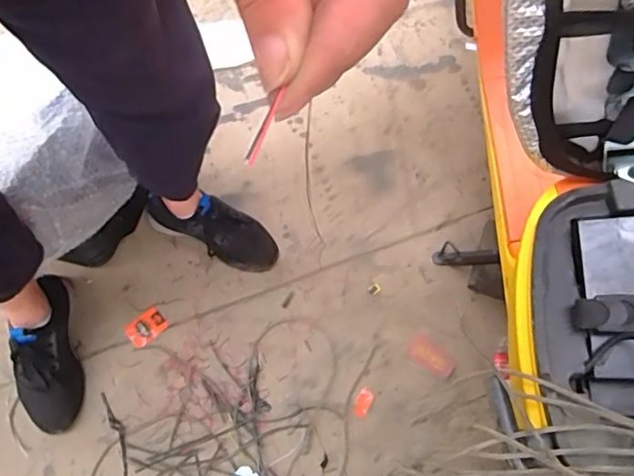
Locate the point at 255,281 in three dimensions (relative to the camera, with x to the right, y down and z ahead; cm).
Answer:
(-12.2, 8.6, 105.7)

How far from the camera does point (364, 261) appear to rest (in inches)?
43.21

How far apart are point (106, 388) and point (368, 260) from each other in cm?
55.7

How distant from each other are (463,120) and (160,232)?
0.734 m

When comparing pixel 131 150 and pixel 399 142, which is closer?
pixel 131 150

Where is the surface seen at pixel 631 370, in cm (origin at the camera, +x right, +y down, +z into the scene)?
(28.6, 12.1, 48.5)

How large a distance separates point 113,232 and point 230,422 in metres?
0.429

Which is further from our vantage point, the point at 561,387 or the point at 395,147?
the point at 395,147

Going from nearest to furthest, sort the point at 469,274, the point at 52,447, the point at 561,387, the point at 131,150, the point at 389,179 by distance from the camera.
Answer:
the point at 561,387 → the point at 131,150 → the point at 52,447 → the point at 469,274 → the point at 389,179

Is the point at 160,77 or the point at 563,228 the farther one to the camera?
the point at 160,77

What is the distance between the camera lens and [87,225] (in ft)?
2.934

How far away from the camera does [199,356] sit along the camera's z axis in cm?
100.6

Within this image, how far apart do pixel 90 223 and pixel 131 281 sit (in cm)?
20.7

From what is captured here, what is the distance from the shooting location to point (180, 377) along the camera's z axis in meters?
0.996

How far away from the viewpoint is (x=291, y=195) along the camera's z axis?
1127mm

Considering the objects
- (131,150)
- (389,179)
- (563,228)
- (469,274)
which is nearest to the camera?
(563,228)

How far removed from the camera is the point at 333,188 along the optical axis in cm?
116.4

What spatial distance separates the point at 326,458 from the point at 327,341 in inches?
8.25

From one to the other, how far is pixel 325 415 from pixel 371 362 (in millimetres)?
129

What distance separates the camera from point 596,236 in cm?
49.9

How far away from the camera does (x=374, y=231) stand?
113.8 cm

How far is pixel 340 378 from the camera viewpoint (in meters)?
1.003

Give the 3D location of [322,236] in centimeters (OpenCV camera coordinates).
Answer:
(1.0, -0.3, 111.7)
